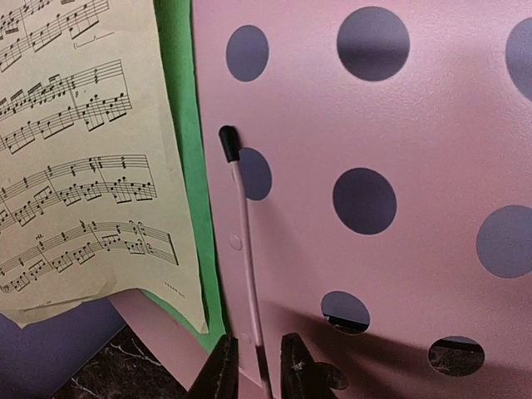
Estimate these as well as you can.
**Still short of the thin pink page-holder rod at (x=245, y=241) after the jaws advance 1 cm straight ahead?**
yes

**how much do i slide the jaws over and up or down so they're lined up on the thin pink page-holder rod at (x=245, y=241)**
left by 0.5 cm, up by 3.0 cm

